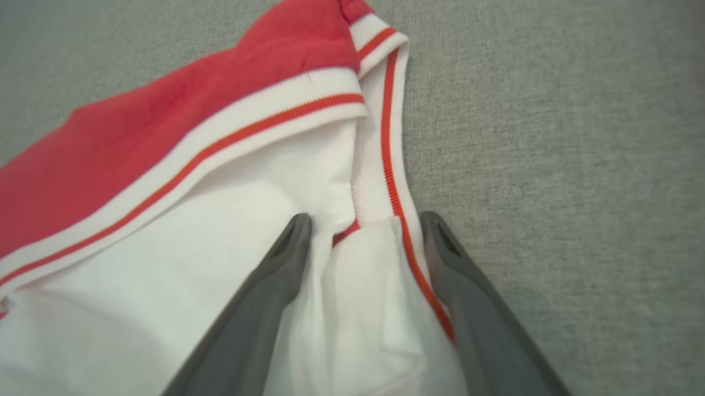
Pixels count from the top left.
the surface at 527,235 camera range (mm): 84
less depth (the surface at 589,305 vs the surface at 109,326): surface at 589,305
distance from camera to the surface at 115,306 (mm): 112
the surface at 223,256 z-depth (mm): 106
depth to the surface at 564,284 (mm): 79
